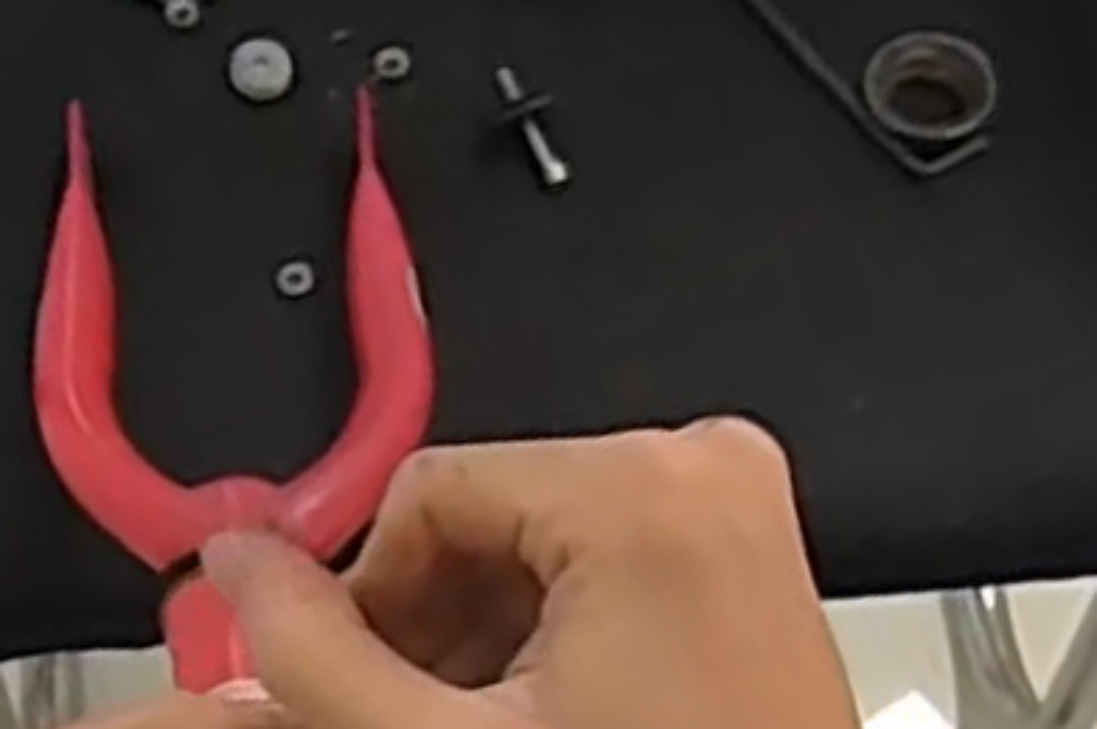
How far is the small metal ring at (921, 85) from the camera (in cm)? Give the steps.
Edges: (861, 93), (999, 93)
Real span ~ 4.9 cm
Span in the image = 999 - 861 = 138 px
Focal length ~ 1960 px
Depth = focal length * real span / span in the image = 1960 * 4.9 / 138 = 69.6 cm
